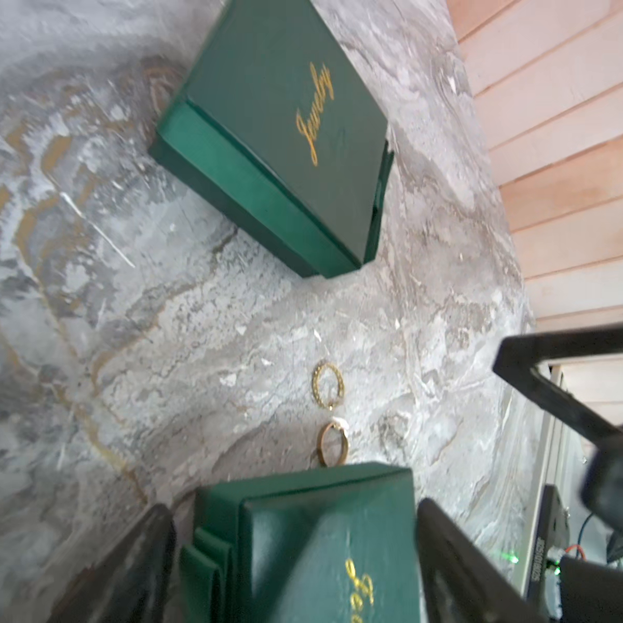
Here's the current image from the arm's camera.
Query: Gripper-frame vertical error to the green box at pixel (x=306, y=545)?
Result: down by 0.7 centimetres
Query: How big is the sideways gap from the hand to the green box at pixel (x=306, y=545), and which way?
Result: right by 0.3 centimetres
